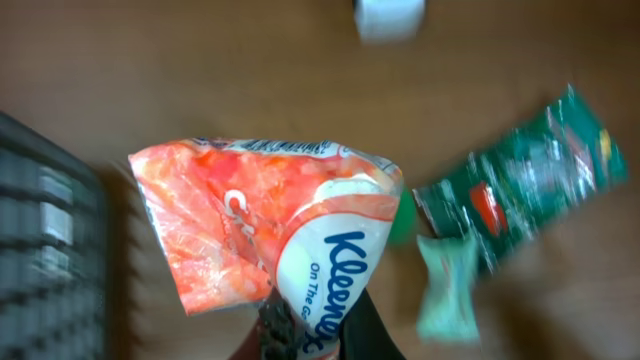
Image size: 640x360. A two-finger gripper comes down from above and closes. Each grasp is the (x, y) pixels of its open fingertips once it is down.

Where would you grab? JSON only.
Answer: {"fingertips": [[418, 291], [479, 289]]}

